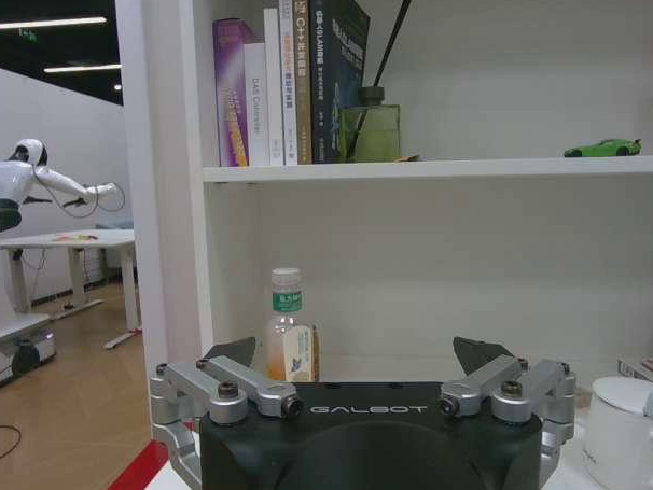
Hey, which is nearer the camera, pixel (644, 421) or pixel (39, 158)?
pixel (644, 421)

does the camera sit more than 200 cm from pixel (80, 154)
yes

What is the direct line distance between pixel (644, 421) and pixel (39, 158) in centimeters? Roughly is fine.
338 cm

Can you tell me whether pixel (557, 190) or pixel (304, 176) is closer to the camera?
pixel (304, 176)

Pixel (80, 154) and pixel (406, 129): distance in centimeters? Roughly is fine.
500 cm

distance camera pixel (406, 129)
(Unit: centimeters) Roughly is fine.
74 cm

